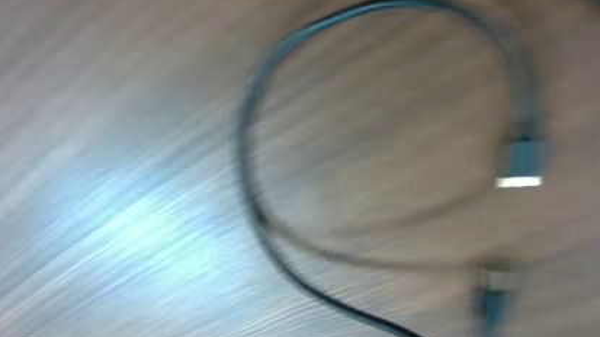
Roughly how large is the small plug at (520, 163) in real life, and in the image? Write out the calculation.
True size ≈ 2.6 cm
Edges: (520, 137), (520, 186)
Size in the image = 186 − 137 = 49 px
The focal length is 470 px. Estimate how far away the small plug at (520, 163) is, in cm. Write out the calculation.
Distance from the camera = focal length × true size ÷ size in the image = 470 × 2.6 ÷ 49 = 24.9 cm
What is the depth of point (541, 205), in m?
0.24
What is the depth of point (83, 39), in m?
0.31
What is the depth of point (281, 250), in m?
0.30
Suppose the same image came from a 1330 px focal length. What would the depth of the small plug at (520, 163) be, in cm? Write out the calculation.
Distance from the camera = focal length × true size ÷ size in the image = 1330 × 2.6 ÷ 49 = 70.6 cm
